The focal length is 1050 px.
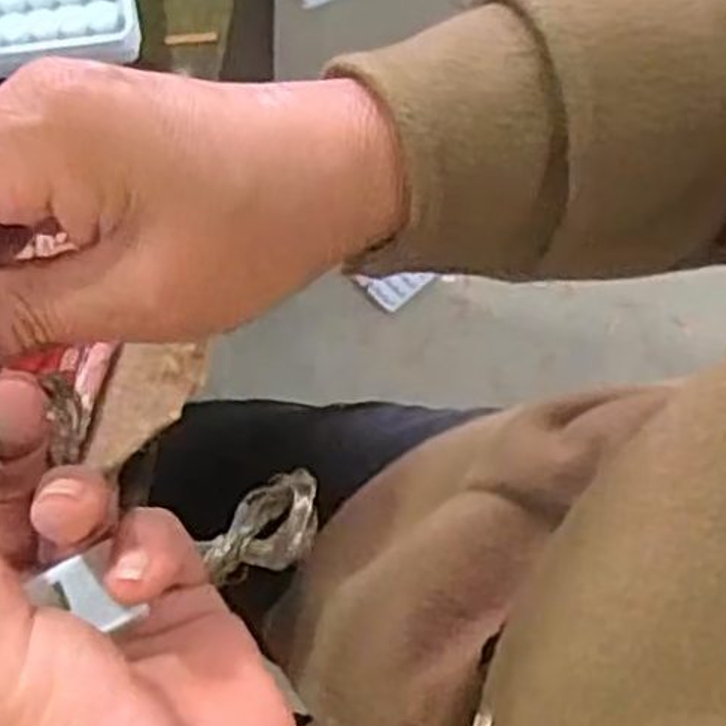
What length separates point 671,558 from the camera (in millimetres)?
227

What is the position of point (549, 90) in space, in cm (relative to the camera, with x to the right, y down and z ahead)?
(4.5, -6.7, 26.0)

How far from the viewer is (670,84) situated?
0.874 feet

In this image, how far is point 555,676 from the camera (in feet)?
0.789

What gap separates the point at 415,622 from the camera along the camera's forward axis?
1.295 ft

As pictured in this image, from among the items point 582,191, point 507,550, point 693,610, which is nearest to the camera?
point 693,610

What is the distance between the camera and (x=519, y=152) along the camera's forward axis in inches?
10.21

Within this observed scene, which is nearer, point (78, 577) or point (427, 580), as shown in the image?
point (78, 577)

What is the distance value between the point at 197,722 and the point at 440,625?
0.587 feet

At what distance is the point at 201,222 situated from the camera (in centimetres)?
22.8

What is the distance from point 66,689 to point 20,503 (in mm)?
65

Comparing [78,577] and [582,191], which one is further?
[582,191]

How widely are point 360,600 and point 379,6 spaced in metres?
1.024

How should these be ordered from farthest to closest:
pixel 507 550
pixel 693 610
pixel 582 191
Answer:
pixel 507 550, pixel 582 191, pixel 693 610

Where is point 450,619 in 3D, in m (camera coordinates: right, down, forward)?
(0.031, 0.092, 0.389)

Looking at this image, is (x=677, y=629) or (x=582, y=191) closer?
(x=677, y=629)

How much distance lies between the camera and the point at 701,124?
27.3 cm

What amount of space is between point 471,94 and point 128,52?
19.9 centimetres

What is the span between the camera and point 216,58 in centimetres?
42.5

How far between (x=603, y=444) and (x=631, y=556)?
162mm

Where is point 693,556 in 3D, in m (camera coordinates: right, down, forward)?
(0.066, 0.039, 0.223)

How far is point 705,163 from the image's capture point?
0.283 metres

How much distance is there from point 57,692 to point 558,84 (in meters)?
0.180
